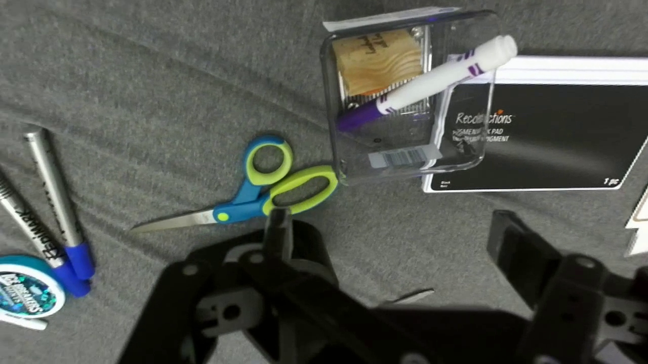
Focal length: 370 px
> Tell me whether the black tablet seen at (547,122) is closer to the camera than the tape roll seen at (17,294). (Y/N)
Y
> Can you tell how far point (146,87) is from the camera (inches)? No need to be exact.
The camera is 12 inches from point (146,87).
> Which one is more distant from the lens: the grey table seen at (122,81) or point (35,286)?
Point (35,286) is further away.
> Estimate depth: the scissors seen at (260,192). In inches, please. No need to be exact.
The scissors seen at (260,192) sits about 14 inches away.
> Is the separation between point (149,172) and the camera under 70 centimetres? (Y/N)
Y
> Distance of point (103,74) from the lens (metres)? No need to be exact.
It's about 0.28 metres away.
